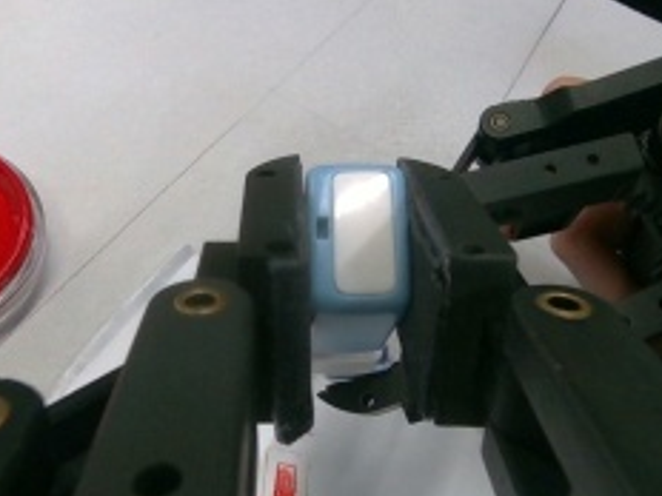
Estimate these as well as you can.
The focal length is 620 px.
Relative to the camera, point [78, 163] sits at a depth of 231 millimeters.
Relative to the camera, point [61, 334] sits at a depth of 190 millimeters.
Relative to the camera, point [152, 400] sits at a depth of 62 millimeters.
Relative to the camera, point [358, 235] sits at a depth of 102 millimeters.
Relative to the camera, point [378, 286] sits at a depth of 100 millimeters.
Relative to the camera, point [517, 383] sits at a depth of 81 millimeters.
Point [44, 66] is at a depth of 255 millimeters.
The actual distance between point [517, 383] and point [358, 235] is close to 35 millimeters.
